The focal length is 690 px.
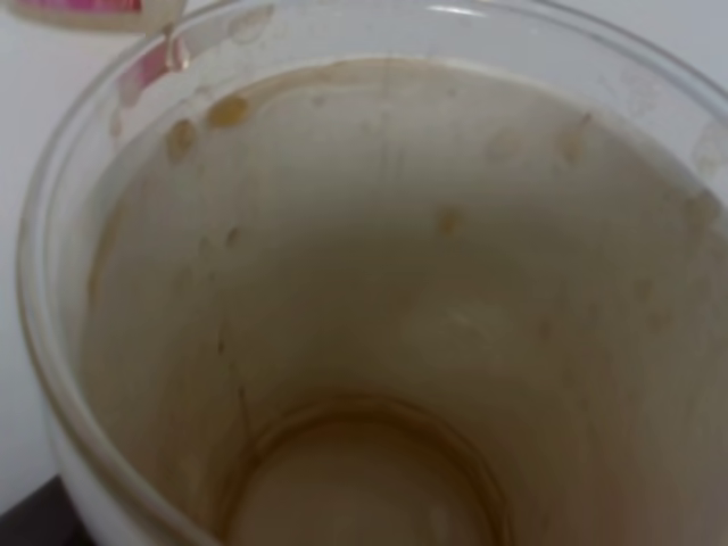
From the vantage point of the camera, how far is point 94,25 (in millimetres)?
225

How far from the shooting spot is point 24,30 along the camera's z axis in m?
0.22

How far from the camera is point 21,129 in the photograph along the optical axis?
20.1 cm
